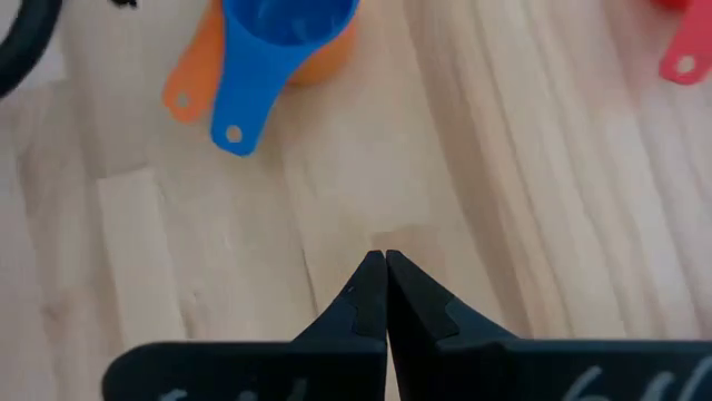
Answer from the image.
| tool-frame up/down offset to the orange cup seen at (194, 78) | 5.0 cm up |
| the orange cup seen at (194, 78) left or right of hand | left |
| the orange cup seen at (194, 78) along-axis offset from the fingertips | 12.9 cm |
